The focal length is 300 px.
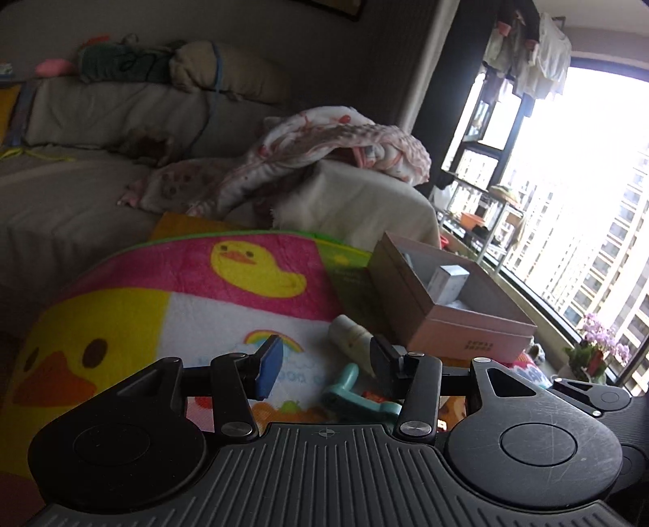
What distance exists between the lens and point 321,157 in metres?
0.524

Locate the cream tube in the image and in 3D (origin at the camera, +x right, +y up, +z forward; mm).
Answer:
[349, 337], at (23, -64, 275)

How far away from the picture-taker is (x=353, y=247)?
1.766 ft

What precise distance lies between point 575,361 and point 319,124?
1.753 meters

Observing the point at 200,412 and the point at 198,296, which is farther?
the point at 198,296

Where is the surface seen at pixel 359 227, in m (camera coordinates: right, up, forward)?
(0.062, 0.074, 0.549)

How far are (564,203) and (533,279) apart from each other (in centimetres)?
68.7

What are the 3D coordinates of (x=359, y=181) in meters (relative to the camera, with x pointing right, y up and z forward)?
(0.060, 0.149, 0.511)

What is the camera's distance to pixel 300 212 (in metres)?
0.493

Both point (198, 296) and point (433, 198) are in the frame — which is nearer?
point (198, 296)

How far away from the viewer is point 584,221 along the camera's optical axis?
167.3 cm

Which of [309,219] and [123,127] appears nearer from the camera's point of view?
[309,219]

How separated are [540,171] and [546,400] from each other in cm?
281.8

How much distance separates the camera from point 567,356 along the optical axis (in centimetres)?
143.5

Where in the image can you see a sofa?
(81, 122)

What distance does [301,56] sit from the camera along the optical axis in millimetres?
1016

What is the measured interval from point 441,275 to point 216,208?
0.388 m

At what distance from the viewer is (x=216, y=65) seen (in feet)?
2.664

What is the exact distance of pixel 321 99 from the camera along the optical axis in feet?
3.554

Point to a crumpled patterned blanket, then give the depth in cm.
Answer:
(325, 142), 49.7 cm
